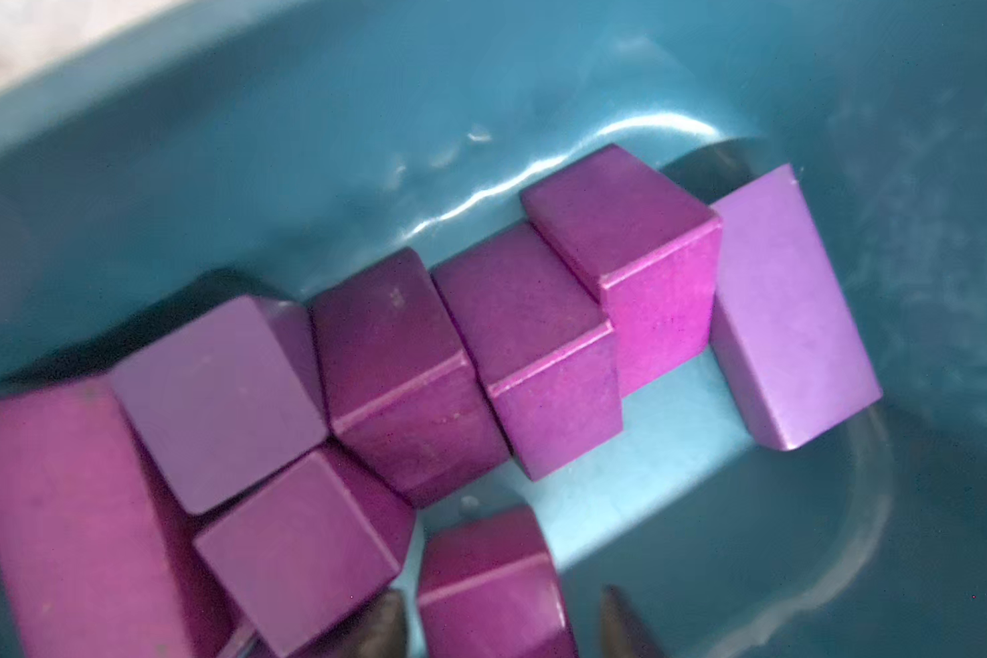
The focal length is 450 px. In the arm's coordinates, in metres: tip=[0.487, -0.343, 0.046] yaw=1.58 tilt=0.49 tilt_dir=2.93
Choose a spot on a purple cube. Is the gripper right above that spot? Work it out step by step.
Purple cube: at (498, 640)
Going straight down, the gripper lands at: (508, 607)
Gap right in the picture ≈ -0.002 m
Gap up in the picture ≈ -0.003 m
Picture right, in the arm's axes = (cos(yaw), sin(yaw)) = (cos(1.58), sin(1.58)) = (-0.009, 1.000)
Picture up, in the arm's axes = (-sin(yaw), cos(yaw)) = (-1.000, -0.009)
Move = gap right × picture right + gap up × picture up = -0.002 × (-0.009, 1.000) + (-0.003) × (-1.000, -0.009) = (0.003, -0.002) m
Target = tip + move = (0.487, -0.343) + (0.003, -0.002) = (0.490, -0.345) m
Distance to move = √(0.003² + (-0.002)²) = 0.004 m
Lined up (within 0.02 m)? 0.004 < 0.02, so yes
